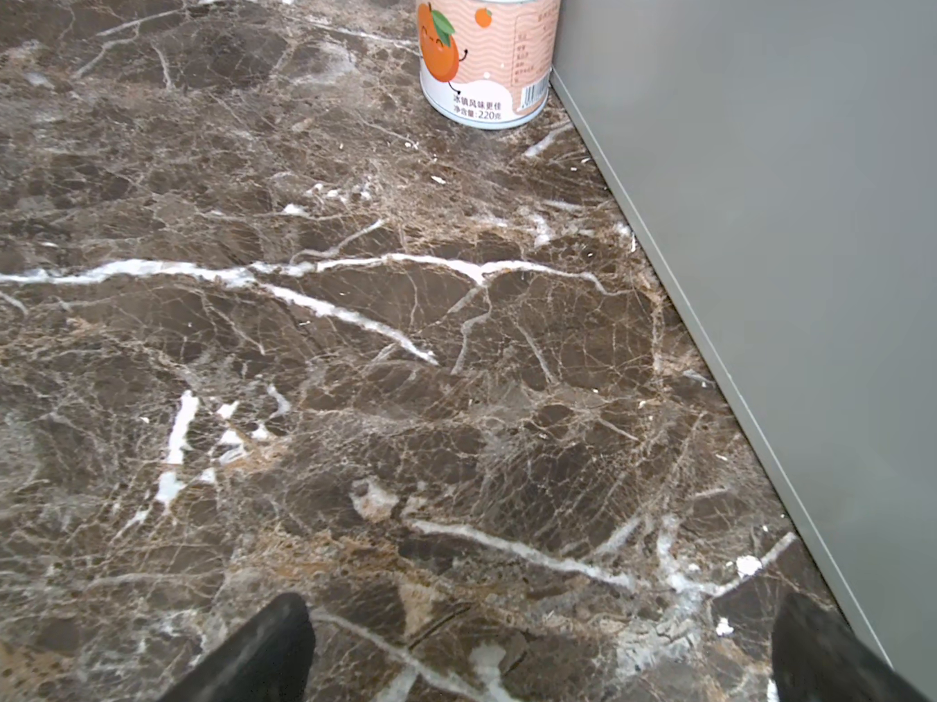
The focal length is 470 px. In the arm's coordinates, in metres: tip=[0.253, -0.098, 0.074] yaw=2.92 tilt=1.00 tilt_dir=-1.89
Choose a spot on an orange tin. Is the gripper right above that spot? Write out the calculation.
Orange tin: at (492, 39)
Where the gripper would land: (503, 637)
Offset right in the picture ~ -0.018 m
Offset up in the picture ~ 0.232 m
Picture right, in the arm's axes = (cos(yaw), sin(yaw)) = (cos(2.92), sin(2.92)) = (-0.976, 0.220)
Picture up, in the arm's axes = (-sin(yaw), cos(yaw)) = (-0.220, -0.976)
Move = offset right * picture right + offset up * picture up = -0.018 * (-0.976, 0.220) + 0.232 * (-0.220, -0.976) = (-0.033, -0.230) m
Goal = tip + move = (0.253, -0.098) + (-0.033, -0.230) = (0.220, -0.328) m
Distance to move = sqrt((-0.033)**2 + (-0.230)**2) = 0.232 m
Lined up (within 0.02 m)? 0.232 >= 0.02, so no
